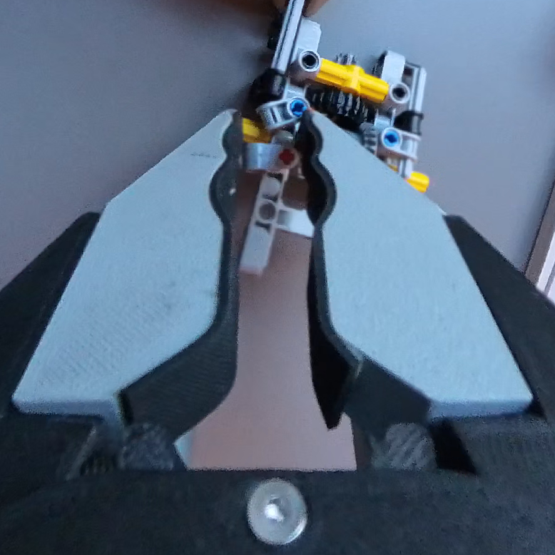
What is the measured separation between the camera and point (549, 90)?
0.609 ft

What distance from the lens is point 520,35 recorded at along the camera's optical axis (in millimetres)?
176

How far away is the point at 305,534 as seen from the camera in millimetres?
56

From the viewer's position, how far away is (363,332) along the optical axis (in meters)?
0.076

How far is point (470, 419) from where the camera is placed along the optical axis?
2.69 inches

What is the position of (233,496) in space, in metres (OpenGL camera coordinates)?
(-0.004, -0.021, -0.057)

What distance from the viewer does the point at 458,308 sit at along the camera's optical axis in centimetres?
8.0

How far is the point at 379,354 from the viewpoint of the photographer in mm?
74

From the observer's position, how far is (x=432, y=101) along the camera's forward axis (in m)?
0.178

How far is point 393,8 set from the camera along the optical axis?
0.539 feet
